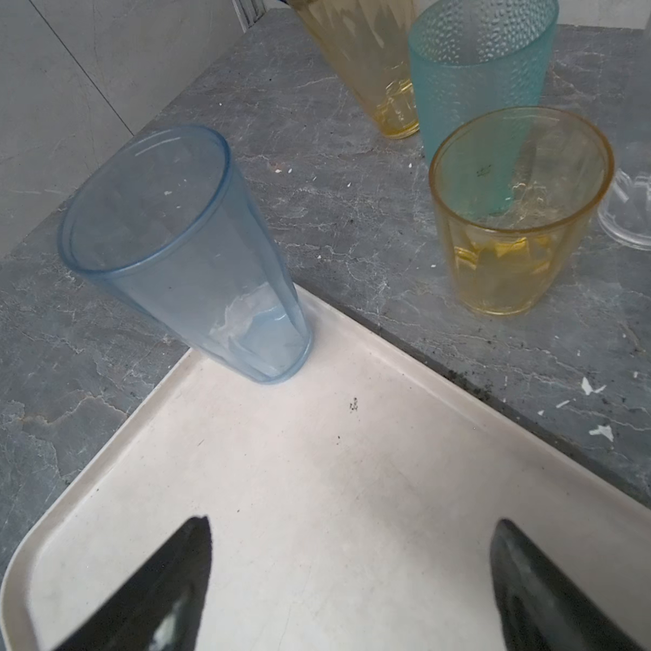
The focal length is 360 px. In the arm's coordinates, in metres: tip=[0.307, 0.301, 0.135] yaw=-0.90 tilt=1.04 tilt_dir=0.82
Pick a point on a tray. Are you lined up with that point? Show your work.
Tray: at (352, 473)
Spot straight below the gripper: (399, 549)
Gap right in the image ≈ -0.026 m
Gap up in the image ≈ 0.038 m
Image right, in the arm's axes = (cos(yaw), sin(yaw)) = (cos(-0.90), sin(-0.90)) = (0.622, -0.783)
Image up, in the arm's axes = (-sin(yaw), cos(yaw)) = (0.783, 0.622)
Move = gap right × image right + gap up × image up = -0.026 × (0.622, -0.783) + 0.038 × (0.783, 0.622) = (0.014, 0.044) m
Goal = tip + move = (0.307, 0.301) + (0.014, 0.044) = (0.321, 0.345) m
Length of the move = √(0.014² + 0.044²) = 0.046 m
Lined up (within 0.02 m)? 0.046 ≥ 0.02, so no
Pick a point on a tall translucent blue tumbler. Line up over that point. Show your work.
Tall translucent blue tumbler: at (196, 269)
Spot straight below the gripper: (399, 549)
Gap right in the image ≈ -0.061 m
Gap up in the image ≈ 0.089 m
Image right, in the arm's axes = (cos(yaw), sin(yaw)) = (cos(-0.90), sin(-0.90)) = (0.622, -0.783)
Image up, in the arm's axes = (-sin(yaw), cos(yaw)) = (0.783, 0.622)
Move = gap right × image right + gap up × image up = -0.061 × (0.622, -0.783) + 0.089 × (0.783, 0.622) = (0.032, 0.103) m
Goal = tip + move = (0.307, 0.301) + (0.032, 0.103) = (0.339, 0.404) m
Length of the move = √(0.032² + 0.103²) = 0.108 m
Lined up to begin with (within 0.02 m)? 0.108 ≥ 0.02, so no
